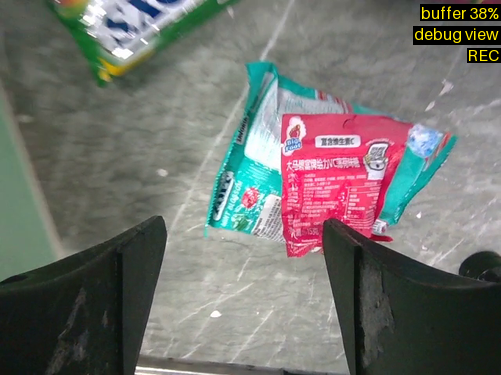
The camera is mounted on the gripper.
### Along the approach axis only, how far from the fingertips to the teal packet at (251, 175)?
6.2 cm

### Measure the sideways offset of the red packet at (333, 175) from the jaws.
5.3 cm to the right

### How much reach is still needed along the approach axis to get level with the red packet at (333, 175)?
5.1 cm

